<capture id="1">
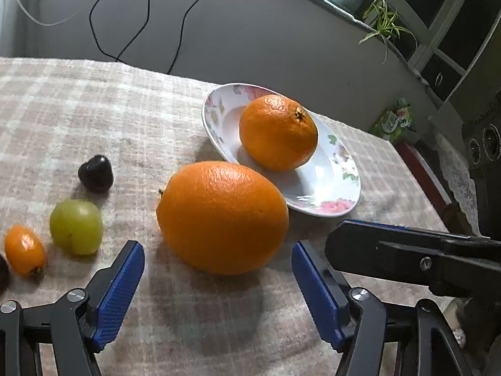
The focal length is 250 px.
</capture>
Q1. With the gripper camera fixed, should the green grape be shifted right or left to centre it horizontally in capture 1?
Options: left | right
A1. right

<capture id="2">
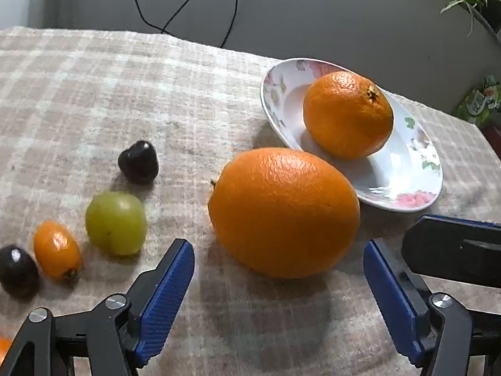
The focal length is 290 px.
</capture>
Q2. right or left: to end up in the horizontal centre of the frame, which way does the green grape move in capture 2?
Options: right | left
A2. right

